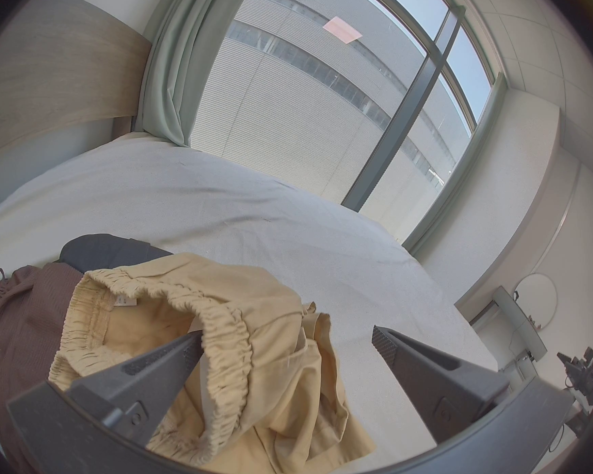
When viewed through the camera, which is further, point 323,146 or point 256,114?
point 323,146

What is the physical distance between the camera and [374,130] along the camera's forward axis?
47.43 inches

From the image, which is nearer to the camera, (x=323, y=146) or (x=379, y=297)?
(x=379, y=297)

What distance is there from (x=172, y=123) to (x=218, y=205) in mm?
643

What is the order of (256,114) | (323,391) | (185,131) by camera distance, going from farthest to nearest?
(256,114) > (185,131) > (323,391)

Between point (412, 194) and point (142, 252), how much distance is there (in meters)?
1.992

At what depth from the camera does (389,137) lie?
119.3 cm

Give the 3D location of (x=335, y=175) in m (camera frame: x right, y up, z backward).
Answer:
(0.307, 0.489, -1.344)

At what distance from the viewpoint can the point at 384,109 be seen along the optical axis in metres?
1.117

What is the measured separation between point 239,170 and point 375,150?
1.097m

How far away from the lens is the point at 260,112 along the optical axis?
2.968 feet

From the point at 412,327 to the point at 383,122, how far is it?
1441mm

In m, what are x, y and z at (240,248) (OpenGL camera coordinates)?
(-0.116, -0.022, -0.352)

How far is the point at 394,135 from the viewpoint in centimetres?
116.0

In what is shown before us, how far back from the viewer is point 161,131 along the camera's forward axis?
0.632m

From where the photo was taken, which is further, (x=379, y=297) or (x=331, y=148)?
(x=331, y=148)

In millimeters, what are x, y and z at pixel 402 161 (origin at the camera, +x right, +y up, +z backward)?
(907, 647, -1320)

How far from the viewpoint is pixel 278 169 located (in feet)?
3.837

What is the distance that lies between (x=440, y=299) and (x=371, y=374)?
0.830 m

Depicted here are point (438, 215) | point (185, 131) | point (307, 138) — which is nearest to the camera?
point (185, 131)

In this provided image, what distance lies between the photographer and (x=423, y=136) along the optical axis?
123.1cm

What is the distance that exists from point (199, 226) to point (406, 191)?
1.791m

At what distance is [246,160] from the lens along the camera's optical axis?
1.056 metres
